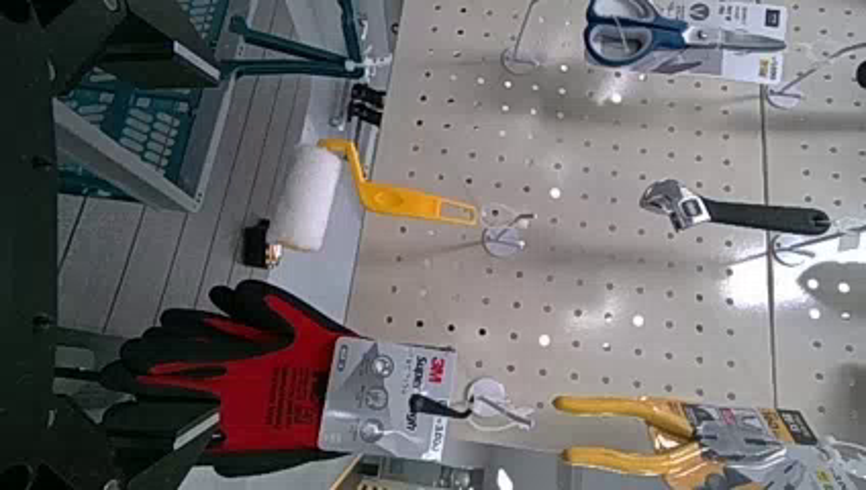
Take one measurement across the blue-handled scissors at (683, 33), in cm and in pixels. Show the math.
Real size ≈ 14.2 cm
Edges: (585, 33), (746, 33)
Apparent size = 746 - 585 = 161 px
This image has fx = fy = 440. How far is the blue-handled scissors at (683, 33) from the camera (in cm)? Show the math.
Distance from the camera = focal length · real size / apparent size = 440 · 14.2 / 161 = 38.8 cm
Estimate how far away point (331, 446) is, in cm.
29.4
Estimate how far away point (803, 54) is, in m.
0.480
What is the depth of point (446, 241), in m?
0.426
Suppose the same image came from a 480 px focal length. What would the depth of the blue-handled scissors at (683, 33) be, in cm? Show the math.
Distance from the camera = focal length · real size / apparent size = 480 · 14.2 / 161 = 42.3 cm
